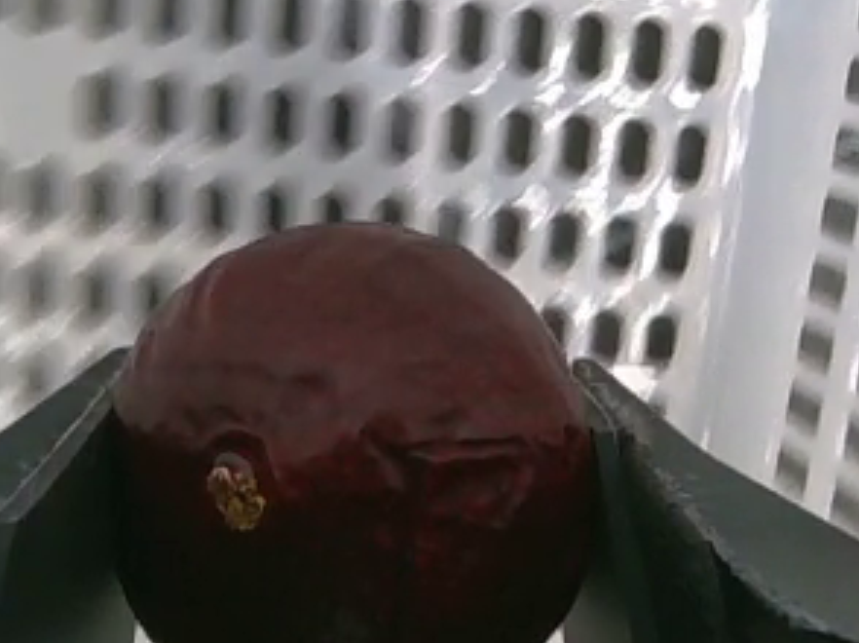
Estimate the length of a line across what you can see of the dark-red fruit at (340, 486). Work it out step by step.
Actual size ≈ 4.7 cm
Edges: (118, 486), (594, 486)
Size in the image = 594 - 118 = 476 px
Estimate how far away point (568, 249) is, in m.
0.18
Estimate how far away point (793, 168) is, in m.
0.17
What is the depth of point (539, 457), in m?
0.11
